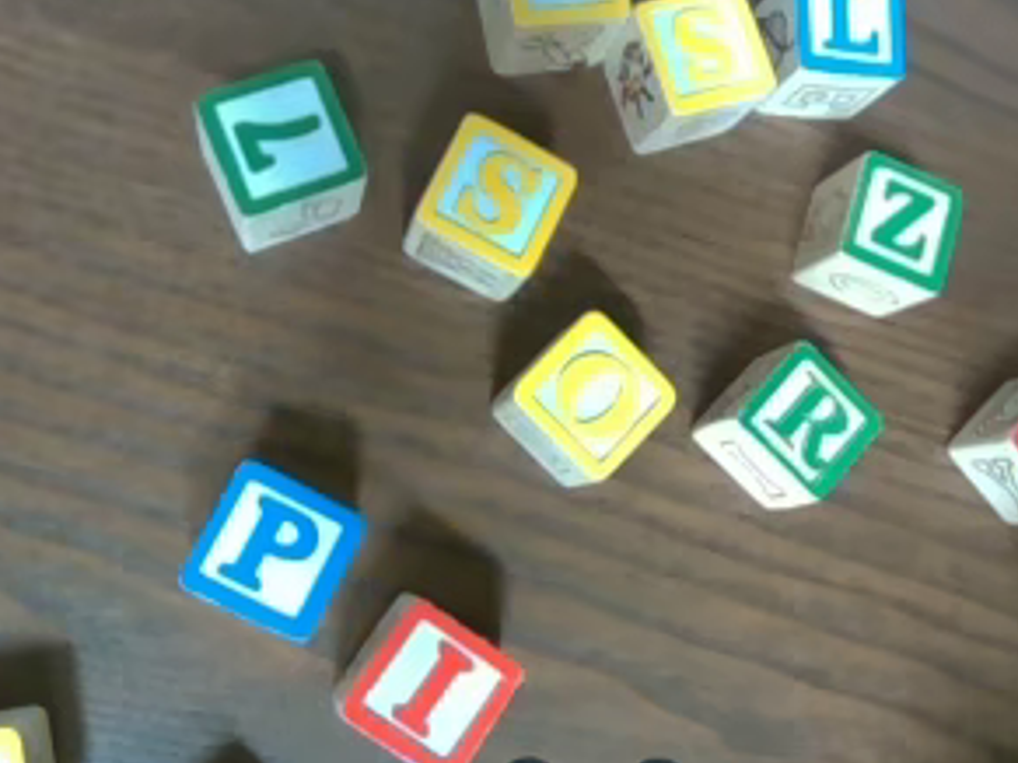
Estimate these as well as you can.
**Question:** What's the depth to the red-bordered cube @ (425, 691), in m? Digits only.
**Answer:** 0.246

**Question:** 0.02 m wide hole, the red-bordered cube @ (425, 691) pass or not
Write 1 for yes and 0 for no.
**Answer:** 0

